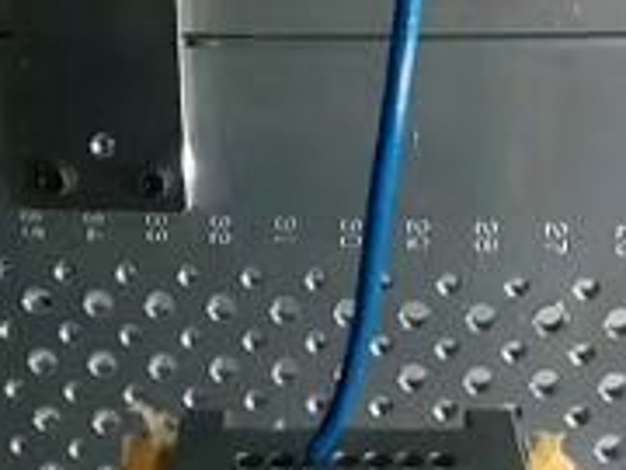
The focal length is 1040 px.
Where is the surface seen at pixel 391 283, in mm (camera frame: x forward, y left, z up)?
(316, -24, -15)

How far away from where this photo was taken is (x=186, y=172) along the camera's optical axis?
31.4cm

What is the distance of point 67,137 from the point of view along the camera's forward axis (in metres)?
0.317

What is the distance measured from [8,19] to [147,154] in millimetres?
56

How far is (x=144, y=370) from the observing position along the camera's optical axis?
0.333 meters

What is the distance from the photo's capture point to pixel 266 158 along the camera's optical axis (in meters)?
0.313

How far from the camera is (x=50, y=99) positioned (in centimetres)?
31.7

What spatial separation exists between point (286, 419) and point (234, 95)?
0.102 metres

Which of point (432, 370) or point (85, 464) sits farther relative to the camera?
point (85, 464)

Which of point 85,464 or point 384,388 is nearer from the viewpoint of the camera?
point 384,388

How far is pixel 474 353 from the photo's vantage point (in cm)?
31.5

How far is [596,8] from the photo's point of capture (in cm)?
29.0

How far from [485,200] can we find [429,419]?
0.071m

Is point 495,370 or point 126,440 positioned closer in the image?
point 495,370

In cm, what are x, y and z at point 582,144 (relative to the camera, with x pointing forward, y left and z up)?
(29.8, -7.6, 2.5)

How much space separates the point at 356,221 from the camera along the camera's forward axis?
0.313 meters

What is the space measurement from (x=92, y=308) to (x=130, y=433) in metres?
0.043
